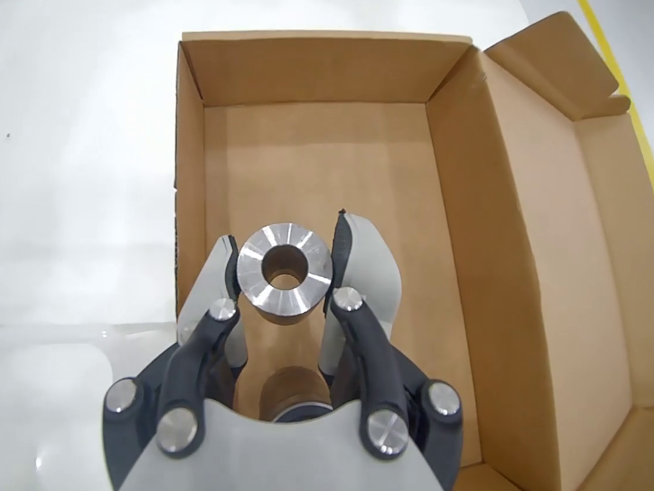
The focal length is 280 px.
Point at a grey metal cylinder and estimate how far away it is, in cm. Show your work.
Position in the image: (277, 249)
Endpoints: (250, 236), (317, 303)
Apparent span = sqrt((317 - 250)^2 + (303 - 236)^2) = 95 px
Actual span ≈ 3.7 cm
Depth = focal length * actual span / apparent span = 280 * 3.7 / 95 = 10.9 cm
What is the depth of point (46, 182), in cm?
21.9
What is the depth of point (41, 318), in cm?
20.0
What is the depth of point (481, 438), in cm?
20.2
